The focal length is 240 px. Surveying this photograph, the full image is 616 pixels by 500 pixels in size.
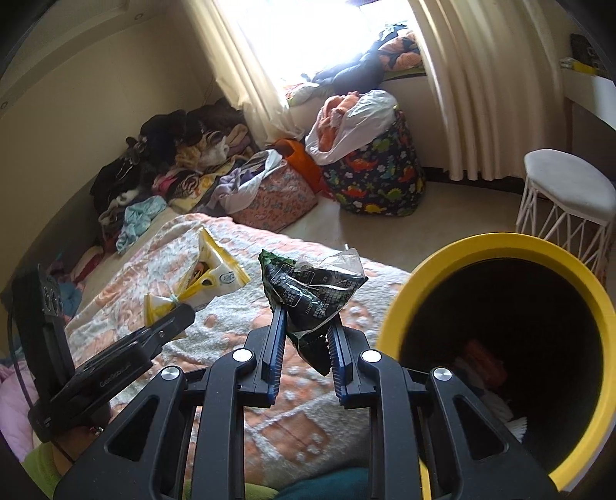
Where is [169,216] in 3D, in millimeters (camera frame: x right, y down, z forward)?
(-750, -200, 1134)

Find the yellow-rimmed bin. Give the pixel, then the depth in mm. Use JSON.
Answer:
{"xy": [501, 246], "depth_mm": 187}

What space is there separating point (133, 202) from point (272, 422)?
1.68 metres

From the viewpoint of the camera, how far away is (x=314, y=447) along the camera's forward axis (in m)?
0.16

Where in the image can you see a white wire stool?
(566, 200)

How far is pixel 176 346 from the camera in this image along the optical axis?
290 millimetres

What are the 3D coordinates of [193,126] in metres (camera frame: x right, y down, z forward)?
(-0.803, -0.901, 1.370)

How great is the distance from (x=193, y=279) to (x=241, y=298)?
0.478 ft

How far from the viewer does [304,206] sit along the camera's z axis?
1492 mm

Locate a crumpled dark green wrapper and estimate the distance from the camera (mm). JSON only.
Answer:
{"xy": [308, 292], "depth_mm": 107}

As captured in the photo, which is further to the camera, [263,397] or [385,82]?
[385,82]

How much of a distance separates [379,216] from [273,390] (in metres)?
1.22

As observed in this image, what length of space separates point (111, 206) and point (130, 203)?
17.5 cm

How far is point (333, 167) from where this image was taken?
3.537 ft

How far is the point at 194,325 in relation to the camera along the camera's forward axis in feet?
1.01

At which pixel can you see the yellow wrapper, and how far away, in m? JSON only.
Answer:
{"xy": [210, 273], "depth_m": 0.181}

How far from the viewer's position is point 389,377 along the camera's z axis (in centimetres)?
6.5

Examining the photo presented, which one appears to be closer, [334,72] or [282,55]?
[334,72]

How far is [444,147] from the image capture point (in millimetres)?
989

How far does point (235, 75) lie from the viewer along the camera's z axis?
137.3 cm

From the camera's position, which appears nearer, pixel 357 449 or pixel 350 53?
pixel 357 449
